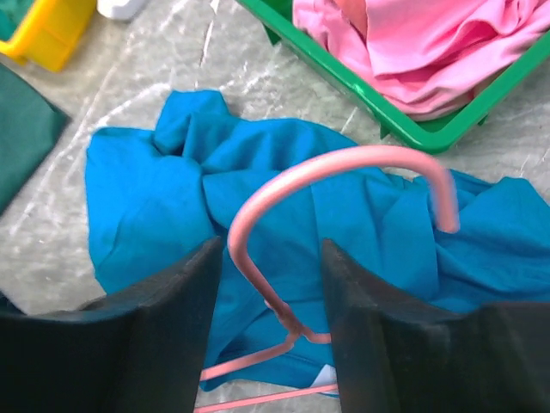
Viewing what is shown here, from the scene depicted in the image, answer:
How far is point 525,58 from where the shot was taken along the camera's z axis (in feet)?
0.71

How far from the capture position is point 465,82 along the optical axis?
0.773 ft

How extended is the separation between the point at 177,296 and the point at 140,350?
0.02 meters

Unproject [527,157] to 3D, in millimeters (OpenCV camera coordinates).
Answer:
(190, -36, 258)

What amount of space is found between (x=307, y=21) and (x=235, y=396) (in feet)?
1.00

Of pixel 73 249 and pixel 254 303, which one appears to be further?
pixel 73 249

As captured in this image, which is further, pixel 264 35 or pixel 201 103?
pixel 264 35

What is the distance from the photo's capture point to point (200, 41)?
378 mm

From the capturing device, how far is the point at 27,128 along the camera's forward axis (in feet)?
1.33

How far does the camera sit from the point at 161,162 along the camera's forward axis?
26.0 centimetres

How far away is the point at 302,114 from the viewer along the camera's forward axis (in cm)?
32.0

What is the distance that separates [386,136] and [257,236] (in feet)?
0.48

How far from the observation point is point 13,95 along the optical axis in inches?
16.89

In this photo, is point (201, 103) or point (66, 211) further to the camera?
point (66, 211)

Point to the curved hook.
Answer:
[345, 164]

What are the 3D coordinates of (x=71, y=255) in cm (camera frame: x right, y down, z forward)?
(-22.3, 5.4, 35.5)

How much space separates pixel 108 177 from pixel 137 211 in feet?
0.16

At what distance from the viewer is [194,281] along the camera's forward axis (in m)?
0.10

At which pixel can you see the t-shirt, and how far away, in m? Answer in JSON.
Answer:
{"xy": [155, 164], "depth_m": 0.261}
